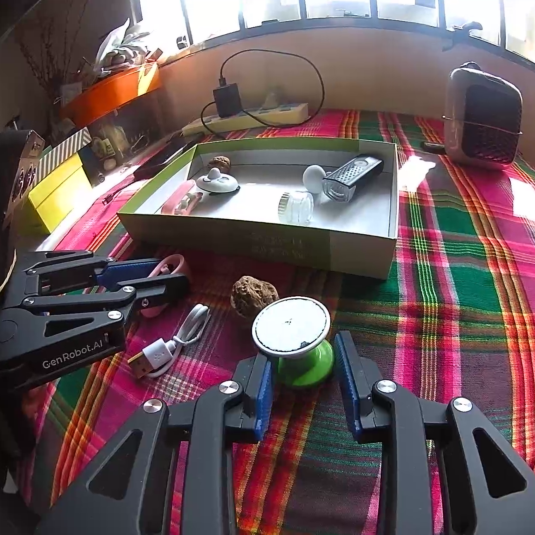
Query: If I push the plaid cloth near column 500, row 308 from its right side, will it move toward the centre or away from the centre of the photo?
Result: toward the centre
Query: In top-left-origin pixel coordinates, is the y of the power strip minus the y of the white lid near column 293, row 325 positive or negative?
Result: negative
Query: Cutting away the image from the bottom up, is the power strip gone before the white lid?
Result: no
